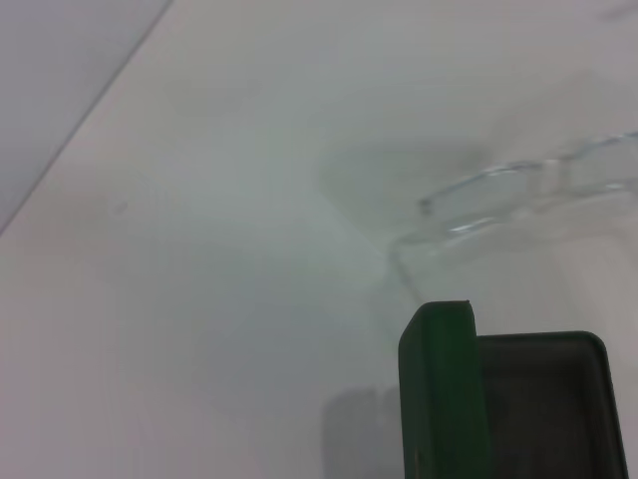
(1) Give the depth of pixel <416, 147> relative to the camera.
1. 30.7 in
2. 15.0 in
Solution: 2
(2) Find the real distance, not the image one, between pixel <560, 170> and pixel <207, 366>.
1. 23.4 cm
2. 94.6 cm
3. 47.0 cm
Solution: 1
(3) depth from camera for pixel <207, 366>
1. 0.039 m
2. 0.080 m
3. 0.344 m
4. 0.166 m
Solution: 3
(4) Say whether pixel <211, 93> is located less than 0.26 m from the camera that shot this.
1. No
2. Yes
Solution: 1
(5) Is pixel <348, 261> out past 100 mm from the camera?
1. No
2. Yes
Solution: 2
